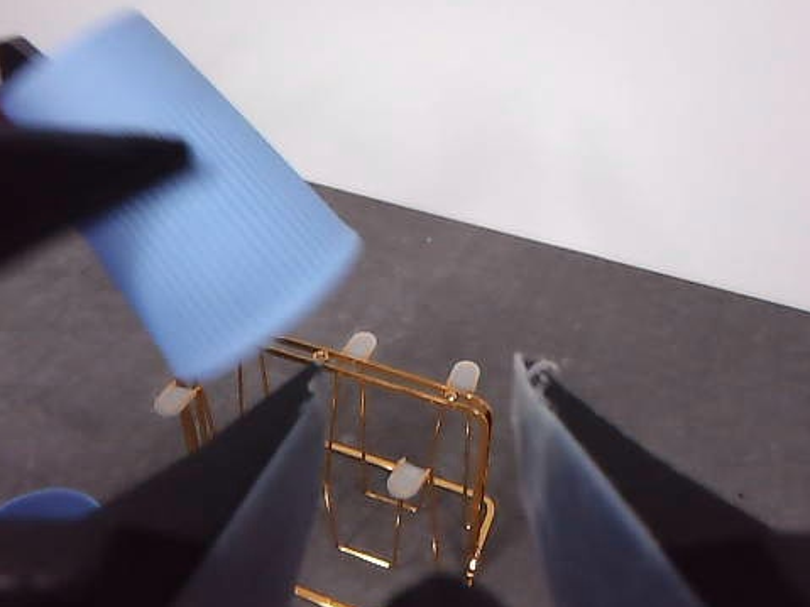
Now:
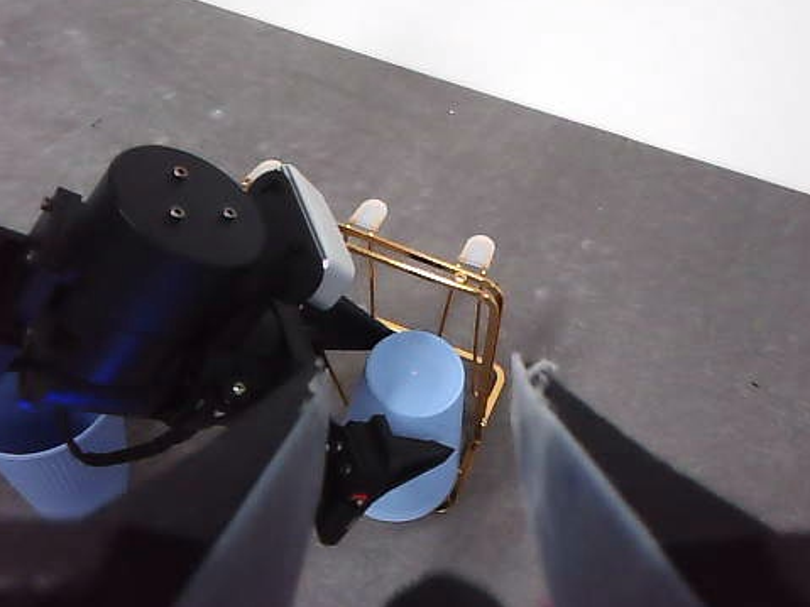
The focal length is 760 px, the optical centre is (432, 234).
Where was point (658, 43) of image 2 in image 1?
[617, 168]
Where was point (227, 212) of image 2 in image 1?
moved
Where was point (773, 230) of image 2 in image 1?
[744, 339]
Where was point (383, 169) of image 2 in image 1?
[364, 300]
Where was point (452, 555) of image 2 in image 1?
out of view
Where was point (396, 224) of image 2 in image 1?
[381, 352]
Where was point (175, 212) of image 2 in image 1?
moved
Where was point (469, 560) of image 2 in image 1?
out of view
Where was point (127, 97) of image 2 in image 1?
hidden
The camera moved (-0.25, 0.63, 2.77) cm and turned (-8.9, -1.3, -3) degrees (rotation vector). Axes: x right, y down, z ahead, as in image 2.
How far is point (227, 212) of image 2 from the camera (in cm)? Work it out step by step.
Match in image 1: it moved, so can't triangulate
Estimated depth ≈ 29.1 cm
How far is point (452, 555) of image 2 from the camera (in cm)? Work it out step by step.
Match in image 1: out of view, so can't triangulate
Estimated depth ≈ 49.1 cm
